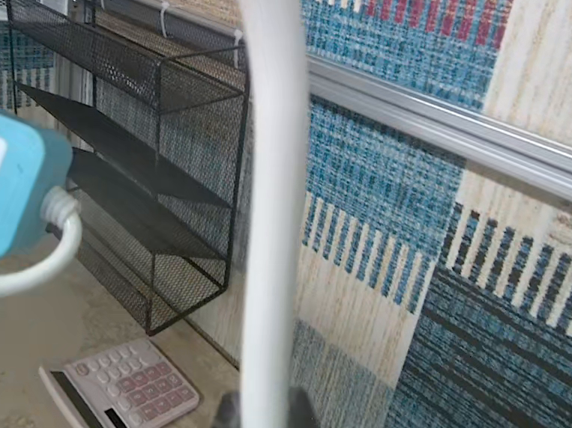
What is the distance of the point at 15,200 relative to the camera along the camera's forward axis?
178mm

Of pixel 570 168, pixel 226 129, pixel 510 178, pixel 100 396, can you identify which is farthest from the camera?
pixel 226 129

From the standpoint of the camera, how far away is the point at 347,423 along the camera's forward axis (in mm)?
606

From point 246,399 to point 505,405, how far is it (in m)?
0.461

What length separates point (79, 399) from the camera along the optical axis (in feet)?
1.799

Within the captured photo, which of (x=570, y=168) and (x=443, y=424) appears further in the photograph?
(x=443, y=424)

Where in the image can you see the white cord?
[267, 87]

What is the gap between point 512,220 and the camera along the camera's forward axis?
0.438 metres

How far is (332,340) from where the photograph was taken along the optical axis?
0.596 metres

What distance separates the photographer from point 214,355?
2.269ft

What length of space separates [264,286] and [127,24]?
2.118 feet

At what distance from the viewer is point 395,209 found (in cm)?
50.7

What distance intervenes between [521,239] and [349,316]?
204mm

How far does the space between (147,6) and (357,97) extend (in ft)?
1.047

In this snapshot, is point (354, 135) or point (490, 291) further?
point (354, 135)

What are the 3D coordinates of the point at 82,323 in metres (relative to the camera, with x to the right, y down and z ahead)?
(-0.275, 0.132, 0.689)

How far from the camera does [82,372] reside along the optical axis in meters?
0.587

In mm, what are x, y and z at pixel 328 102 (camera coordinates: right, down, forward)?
(44, -111, 523)
